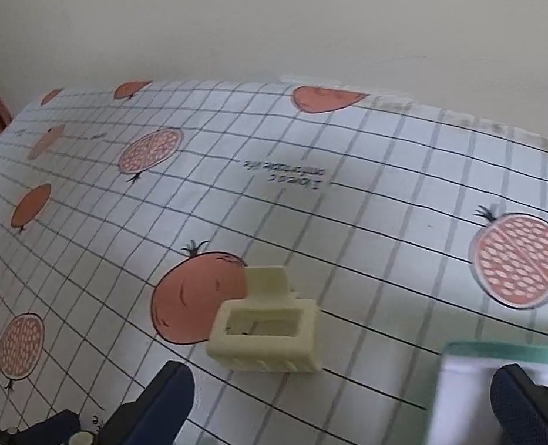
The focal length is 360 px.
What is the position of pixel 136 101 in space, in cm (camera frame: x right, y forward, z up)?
(-17.7, 41.5, 15.2)

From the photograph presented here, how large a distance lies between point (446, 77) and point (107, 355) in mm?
377

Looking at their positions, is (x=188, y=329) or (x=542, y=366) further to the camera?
(x=188, y=329)

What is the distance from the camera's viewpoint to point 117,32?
1.621 ft

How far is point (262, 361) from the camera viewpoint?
0.161 meters

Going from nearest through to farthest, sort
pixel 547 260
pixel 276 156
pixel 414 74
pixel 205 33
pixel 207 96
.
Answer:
pixel 547 260 < pixel 276 156 < pixel 414 74 < pixel 207 96 < pixel 205 33

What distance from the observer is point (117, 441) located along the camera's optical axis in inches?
2.59

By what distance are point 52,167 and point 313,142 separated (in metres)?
0.333

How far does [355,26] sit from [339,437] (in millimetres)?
353

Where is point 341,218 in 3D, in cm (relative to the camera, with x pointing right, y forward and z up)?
(4.2, 22.5, 0.3)

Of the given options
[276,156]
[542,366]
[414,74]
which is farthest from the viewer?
[414,74]

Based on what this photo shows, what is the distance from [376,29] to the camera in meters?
0.314

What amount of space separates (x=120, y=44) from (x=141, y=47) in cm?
5.7

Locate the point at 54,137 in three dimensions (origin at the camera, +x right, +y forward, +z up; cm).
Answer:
(-32.6, 45.0, 13.0)

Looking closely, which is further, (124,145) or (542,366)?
(124,145)

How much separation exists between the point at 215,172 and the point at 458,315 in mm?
204

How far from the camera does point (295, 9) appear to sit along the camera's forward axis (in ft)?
1.124

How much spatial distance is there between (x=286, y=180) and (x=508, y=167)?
0.161 meters

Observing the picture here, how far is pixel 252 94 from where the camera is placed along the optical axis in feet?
1.128

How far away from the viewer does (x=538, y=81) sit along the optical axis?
9.92 inches

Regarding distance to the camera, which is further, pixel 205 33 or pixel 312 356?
pixel 205 33

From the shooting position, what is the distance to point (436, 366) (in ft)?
0.507

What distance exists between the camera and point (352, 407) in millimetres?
155
